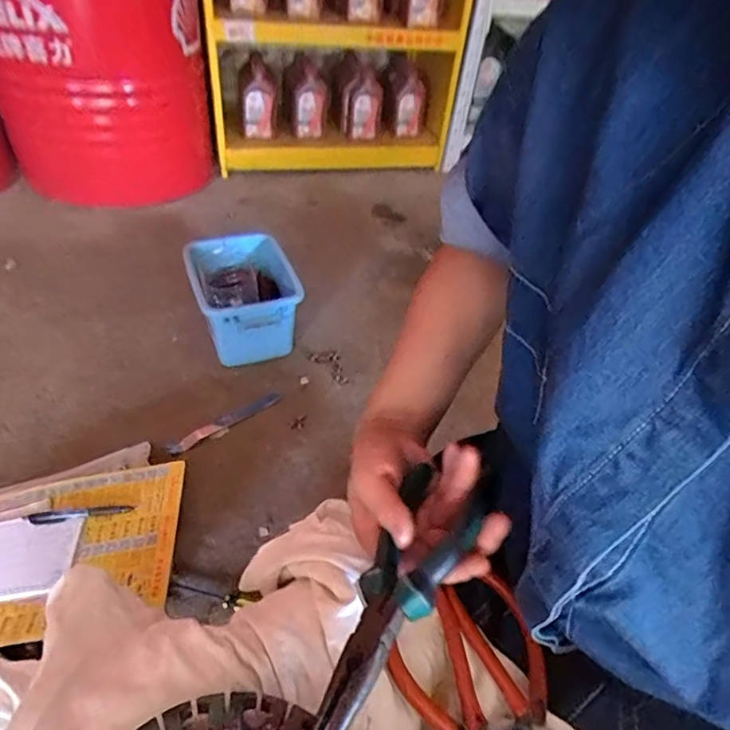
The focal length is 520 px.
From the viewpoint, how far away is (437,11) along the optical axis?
4.984 ft

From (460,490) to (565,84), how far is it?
8.95 inches

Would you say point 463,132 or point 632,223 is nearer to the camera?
point 632,223

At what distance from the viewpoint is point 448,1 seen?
152.0 cm

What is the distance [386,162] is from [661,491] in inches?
67.12

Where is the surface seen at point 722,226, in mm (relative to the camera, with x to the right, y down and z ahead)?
(127, -49, 184)

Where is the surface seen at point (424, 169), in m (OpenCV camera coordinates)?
(0.203, -0.669, 1.776)

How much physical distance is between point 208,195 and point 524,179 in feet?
4.494

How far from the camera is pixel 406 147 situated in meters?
1.770

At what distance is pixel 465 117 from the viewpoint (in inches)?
68.87

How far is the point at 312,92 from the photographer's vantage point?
1590 mm

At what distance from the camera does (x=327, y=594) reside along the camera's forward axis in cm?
33.1

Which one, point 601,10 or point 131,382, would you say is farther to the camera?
point 131,382

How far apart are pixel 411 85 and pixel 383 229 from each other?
0.600m

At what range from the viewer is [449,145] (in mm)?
1782

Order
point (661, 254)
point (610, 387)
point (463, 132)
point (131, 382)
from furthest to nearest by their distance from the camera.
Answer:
point (463, 132) → point (131, 382) → point (610, 387) → point (661, 254)

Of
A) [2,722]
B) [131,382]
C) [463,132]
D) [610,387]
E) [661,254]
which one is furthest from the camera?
[463,132]

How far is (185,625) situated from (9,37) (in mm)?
1204

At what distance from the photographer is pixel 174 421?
3.179 feet

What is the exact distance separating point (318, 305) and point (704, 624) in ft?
3.427

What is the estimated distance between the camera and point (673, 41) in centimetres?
19.3

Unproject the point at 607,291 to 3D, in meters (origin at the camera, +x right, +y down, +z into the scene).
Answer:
(0.097, -0.029, 0.208)

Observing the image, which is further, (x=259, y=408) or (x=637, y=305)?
(x=259, y=408)
